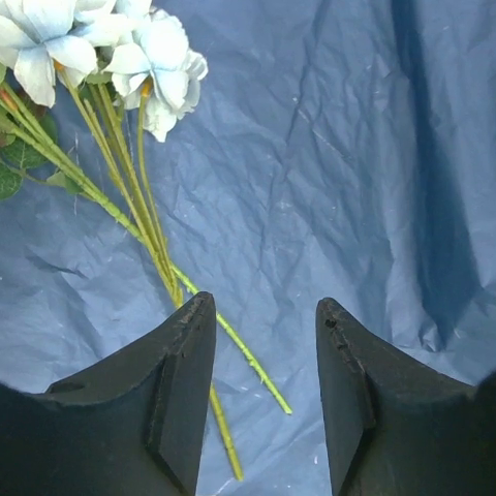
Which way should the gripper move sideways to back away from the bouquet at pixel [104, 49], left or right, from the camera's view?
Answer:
Right.
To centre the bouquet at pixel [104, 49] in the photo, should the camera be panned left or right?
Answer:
Left.
